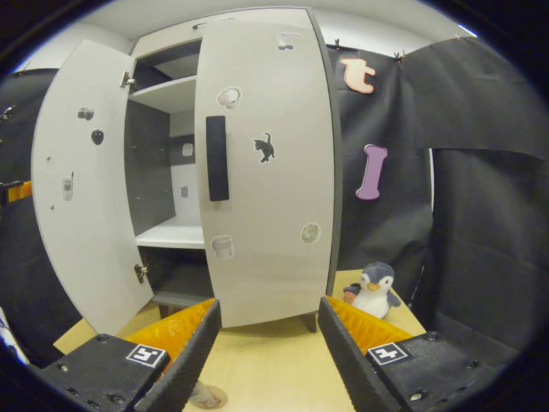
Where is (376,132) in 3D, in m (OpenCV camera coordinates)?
(0.480, -0.403, 0.850)

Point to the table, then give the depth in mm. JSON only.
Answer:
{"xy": [269, 371], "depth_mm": 352}

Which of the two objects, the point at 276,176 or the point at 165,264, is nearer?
the point at 276,176

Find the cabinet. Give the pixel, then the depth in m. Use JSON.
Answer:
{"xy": [165, 96], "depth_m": 0.449}

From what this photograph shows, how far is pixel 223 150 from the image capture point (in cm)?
32.1

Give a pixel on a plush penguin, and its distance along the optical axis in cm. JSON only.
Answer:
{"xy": [374, 288], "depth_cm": 49.7}

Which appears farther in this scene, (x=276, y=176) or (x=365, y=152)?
(x=365, y=152)

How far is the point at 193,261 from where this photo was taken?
0.711 m

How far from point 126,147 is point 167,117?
0.266 m

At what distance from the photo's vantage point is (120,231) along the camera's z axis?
387 mm

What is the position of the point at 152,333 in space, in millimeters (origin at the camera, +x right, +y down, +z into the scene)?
(-66, 77, 78)

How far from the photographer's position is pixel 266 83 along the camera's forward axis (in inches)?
12.95

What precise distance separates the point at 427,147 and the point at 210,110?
95.5 cm

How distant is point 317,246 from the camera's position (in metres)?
0.415

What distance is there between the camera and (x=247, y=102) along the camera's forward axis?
1.092 ft

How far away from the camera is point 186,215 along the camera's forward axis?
68.6 centimetres

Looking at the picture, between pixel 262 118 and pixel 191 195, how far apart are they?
443 mm

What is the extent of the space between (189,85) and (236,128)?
254 mm

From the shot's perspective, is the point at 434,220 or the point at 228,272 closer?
the point at 228,272

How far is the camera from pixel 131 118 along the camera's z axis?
412 mm

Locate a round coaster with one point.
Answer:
[210,396]
